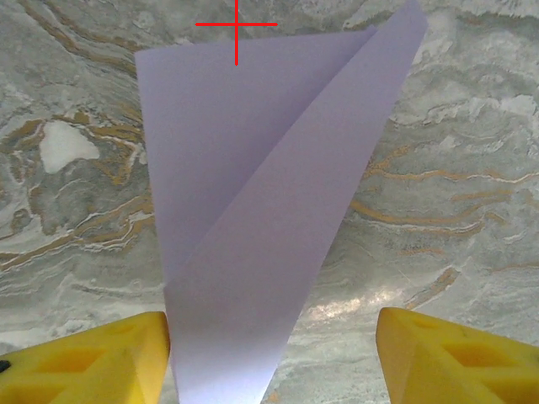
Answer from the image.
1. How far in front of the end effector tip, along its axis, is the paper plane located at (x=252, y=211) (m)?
0.023 m
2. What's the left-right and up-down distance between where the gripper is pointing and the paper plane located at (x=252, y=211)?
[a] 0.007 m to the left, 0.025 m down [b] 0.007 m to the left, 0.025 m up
b
